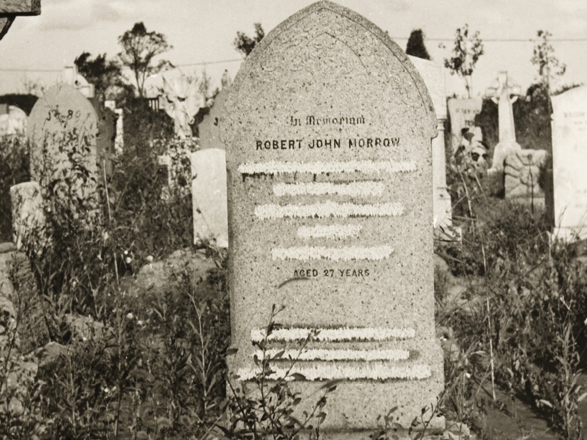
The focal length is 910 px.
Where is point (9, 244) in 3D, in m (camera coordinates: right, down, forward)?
(-1.65, 0.14, 5.25)

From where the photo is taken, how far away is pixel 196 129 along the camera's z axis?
1333cm

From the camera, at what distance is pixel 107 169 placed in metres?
8.82

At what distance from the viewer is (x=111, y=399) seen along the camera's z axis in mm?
4292

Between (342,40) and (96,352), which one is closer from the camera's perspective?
(342,40)

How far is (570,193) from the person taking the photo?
400 inches

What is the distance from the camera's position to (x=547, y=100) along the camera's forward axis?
66.5 feet

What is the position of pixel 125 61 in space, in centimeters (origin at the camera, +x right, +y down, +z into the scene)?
(-448, -422, 2402)

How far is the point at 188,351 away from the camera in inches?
184

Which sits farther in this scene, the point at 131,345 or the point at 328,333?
the point at 131,345

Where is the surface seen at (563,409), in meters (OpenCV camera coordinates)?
(1.29, 0.91, 4.36)

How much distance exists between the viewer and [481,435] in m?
4.34

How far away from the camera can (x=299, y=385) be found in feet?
12.7

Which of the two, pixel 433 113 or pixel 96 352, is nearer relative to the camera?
pixel 433 113

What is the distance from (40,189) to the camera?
797cm

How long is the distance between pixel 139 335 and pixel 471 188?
663 centimetres

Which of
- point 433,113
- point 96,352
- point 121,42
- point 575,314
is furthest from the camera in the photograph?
point 121,42

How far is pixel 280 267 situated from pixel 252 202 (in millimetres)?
303

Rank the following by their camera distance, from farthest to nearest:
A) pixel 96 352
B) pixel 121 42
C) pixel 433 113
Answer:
pixel 121 42 > pixel 96 352 > pixel 433 113

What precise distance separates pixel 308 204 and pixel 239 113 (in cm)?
49

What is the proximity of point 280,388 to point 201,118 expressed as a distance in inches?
418

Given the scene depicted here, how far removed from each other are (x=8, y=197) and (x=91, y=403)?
2.10 m

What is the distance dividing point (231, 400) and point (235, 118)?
1.25 m
